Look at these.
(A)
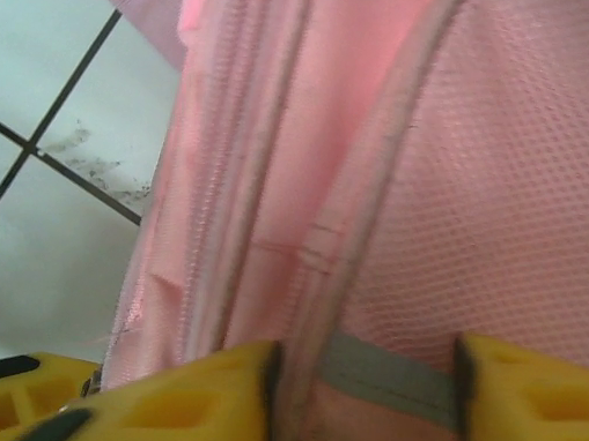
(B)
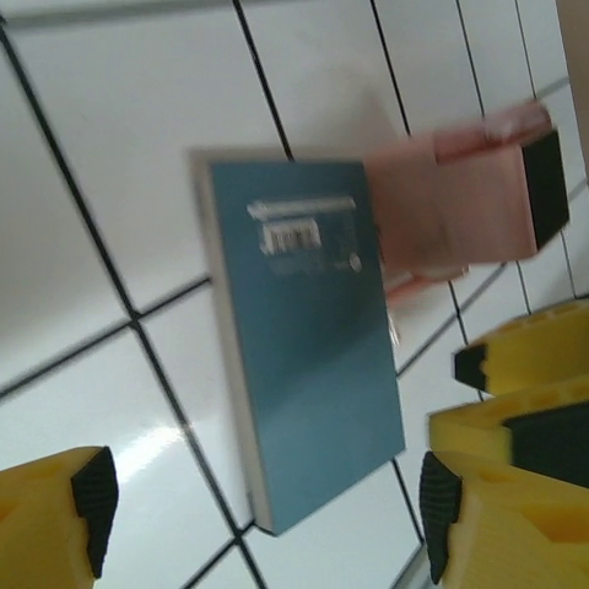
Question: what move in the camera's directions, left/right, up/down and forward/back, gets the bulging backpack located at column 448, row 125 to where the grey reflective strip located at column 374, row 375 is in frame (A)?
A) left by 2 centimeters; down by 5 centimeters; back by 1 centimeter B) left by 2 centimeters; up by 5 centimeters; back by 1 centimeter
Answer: A

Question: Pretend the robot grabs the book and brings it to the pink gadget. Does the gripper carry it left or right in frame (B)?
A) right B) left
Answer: A

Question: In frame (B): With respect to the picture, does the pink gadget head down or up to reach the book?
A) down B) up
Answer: A

